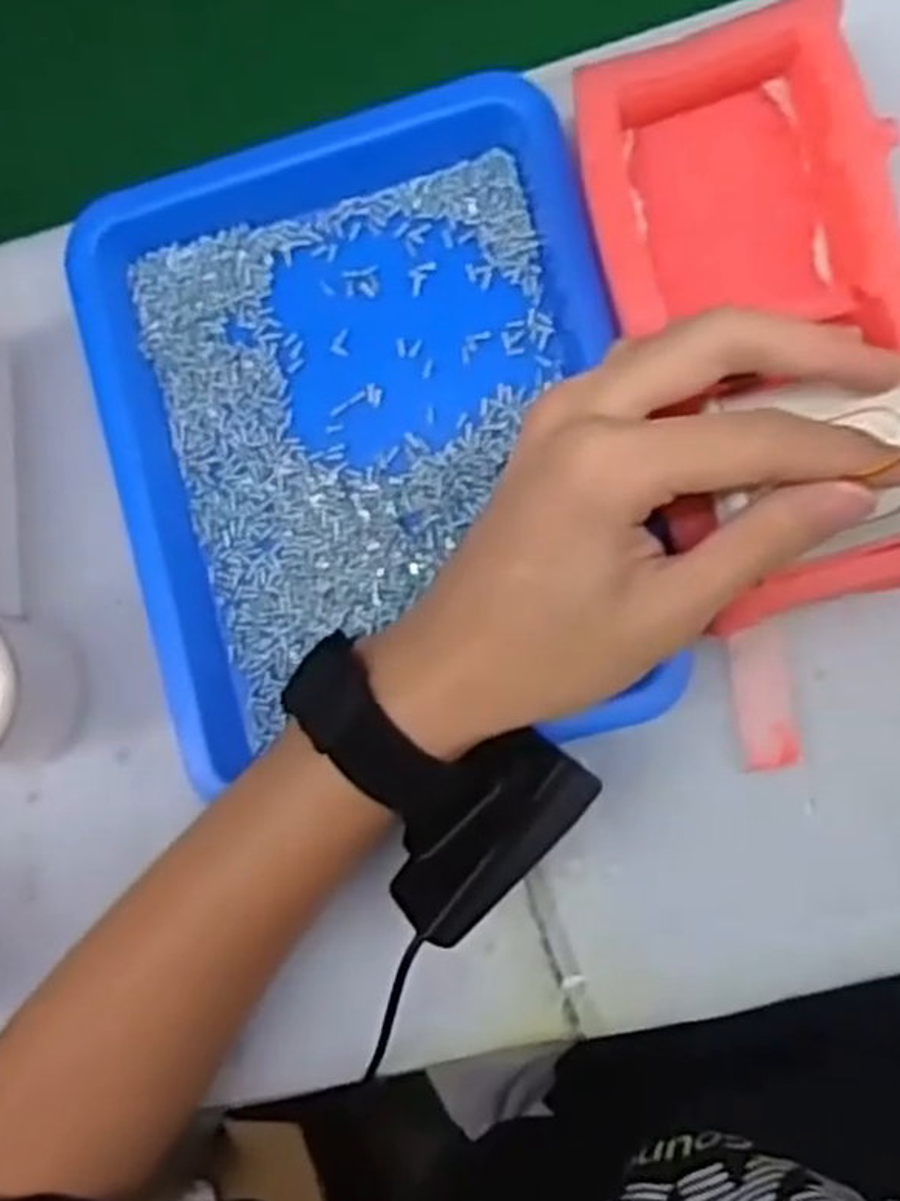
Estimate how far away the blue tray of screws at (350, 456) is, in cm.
36.8
